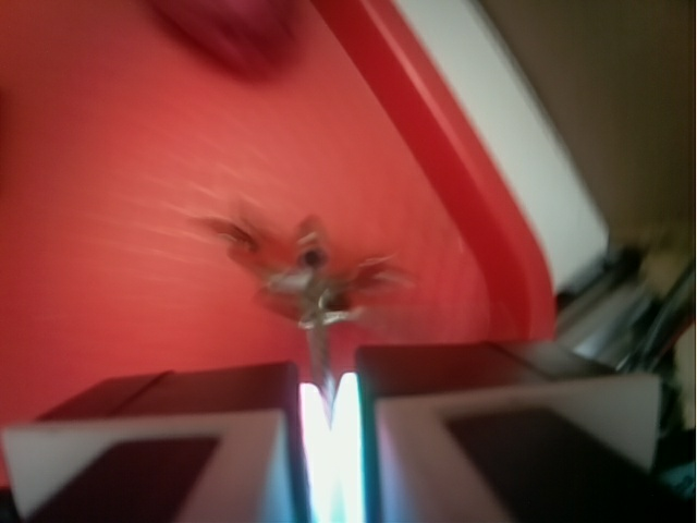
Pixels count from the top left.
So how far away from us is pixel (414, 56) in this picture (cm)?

Somewhere near 11.7 cm.

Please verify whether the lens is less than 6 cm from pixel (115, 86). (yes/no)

no

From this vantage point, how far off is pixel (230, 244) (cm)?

I'd say 13.0 cm.

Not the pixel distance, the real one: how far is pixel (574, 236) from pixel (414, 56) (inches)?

About 4.0 in.

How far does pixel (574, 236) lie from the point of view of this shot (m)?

It's roughly 0.150 m from the lens.

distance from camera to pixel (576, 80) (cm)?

Its depth is about 12.4 cm.

